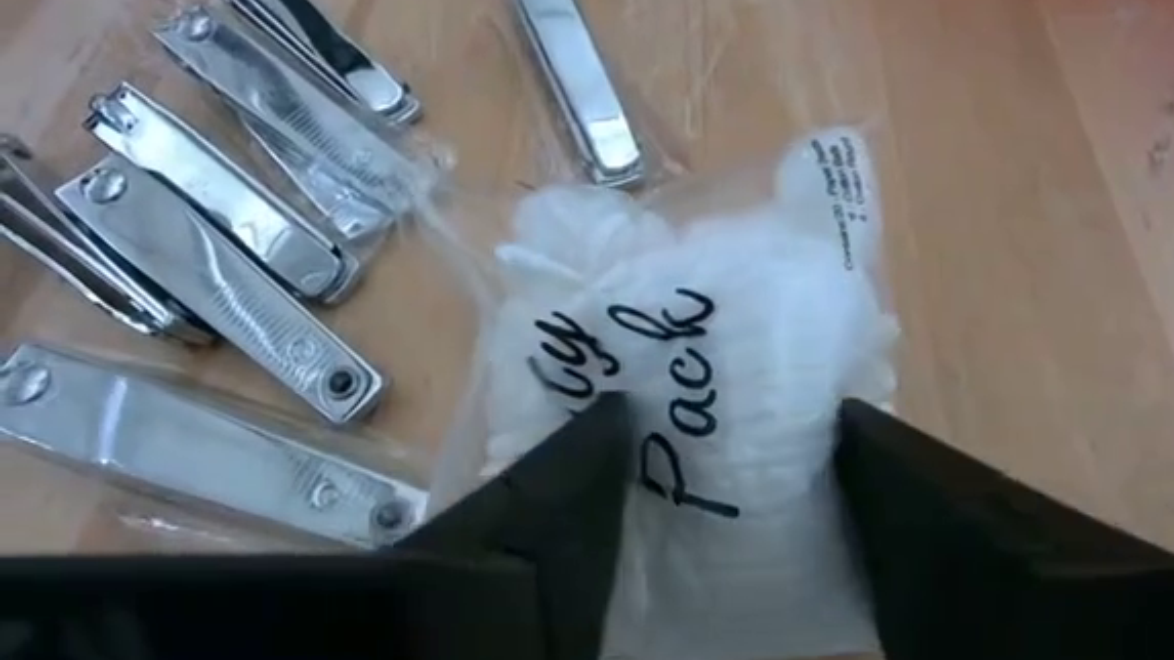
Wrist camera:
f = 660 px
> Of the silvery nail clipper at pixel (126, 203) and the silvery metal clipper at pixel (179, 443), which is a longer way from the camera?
silvery nail clipper
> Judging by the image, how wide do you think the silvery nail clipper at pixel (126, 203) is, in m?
0.014
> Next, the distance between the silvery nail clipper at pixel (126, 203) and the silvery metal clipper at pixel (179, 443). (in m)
0.058
